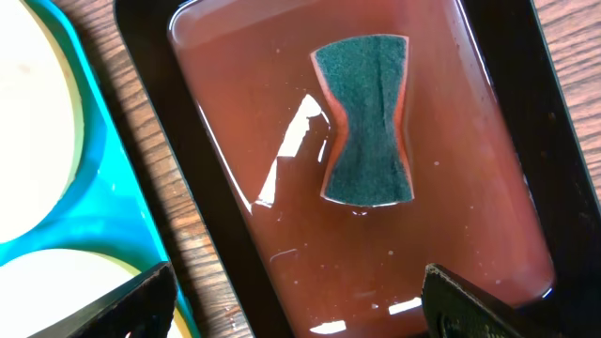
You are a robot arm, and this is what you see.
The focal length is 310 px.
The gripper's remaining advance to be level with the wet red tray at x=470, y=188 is 0.094m.
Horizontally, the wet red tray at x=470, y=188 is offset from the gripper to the right.
